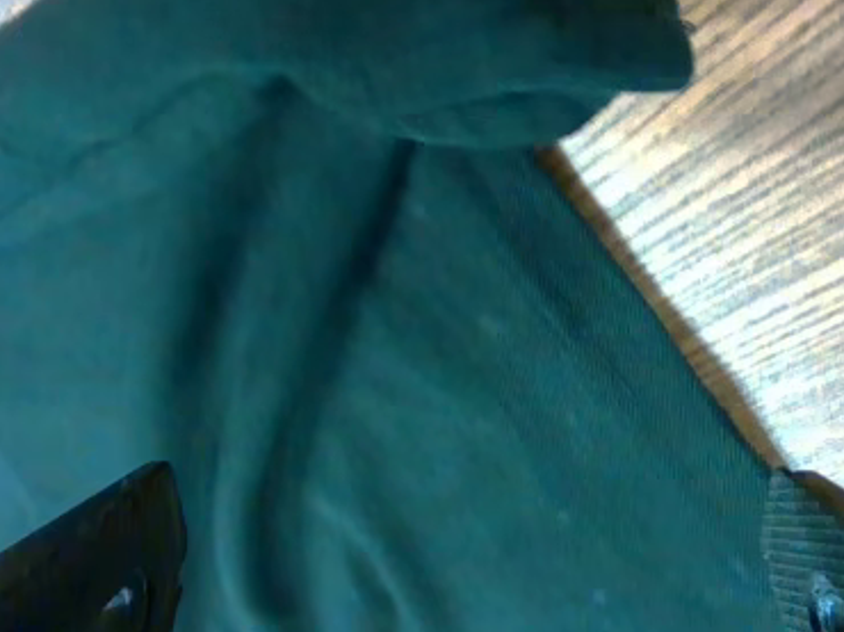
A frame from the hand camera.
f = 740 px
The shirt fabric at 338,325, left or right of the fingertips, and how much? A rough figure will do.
left: 0.04 m

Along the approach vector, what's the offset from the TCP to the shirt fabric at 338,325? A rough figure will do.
0.08 m

